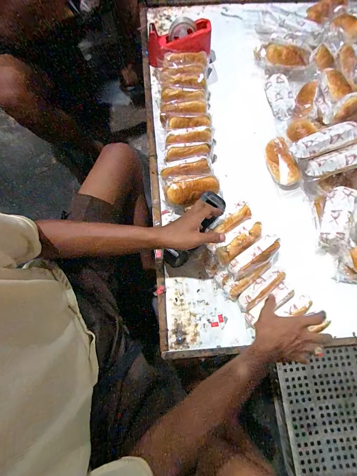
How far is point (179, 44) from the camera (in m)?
0.709
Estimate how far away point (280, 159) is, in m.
0.643
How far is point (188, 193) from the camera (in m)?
0.597
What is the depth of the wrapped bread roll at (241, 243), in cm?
55.7
